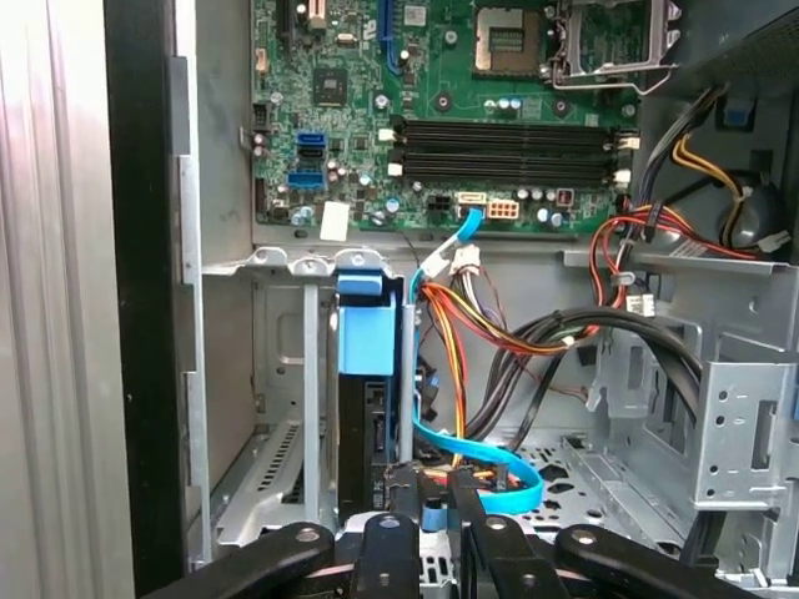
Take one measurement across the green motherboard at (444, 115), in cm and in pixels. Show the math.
Real span: about 24.2 cm
Edge pixels: (253, 112), (635, 118)
Apparent span = sqrt((635 - 253)^2 + (118 - 112)^2) = 382 px
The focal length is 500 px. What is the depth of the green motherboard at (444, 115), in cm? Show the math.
Depth = focal length * real span / apparent span = 500 * 24.2 / 382 = 31.7 cm
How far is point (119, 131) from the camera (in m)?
0.162
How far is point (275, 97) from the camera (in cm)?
30.9
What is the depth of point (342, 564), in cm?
10.3
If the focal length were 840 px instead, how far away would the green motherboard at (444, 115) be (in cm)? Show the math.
Depth = focal length * real span / apparent span = 840 * 24.2 / 382 = 53.2 cm
